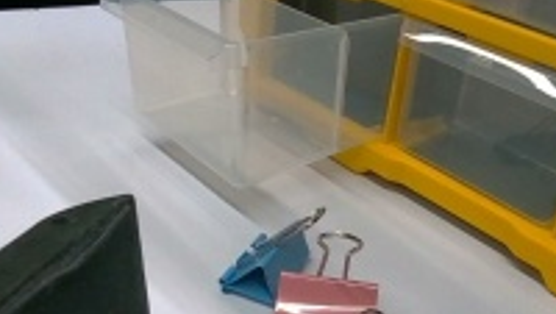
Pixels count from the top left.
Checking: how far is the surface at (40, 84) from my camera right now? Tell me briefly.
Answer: 47.1 cm.
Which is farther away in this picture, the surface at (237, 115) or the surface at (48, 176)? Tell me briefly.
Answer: That would be the surface at (48, 176).
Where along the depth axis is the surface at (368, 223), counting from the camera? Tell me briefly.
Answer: Looks like 33.7 cm.
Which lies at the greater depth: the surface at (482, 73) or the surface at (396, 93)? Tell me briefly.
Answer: The surface at (396, 93) is farther.
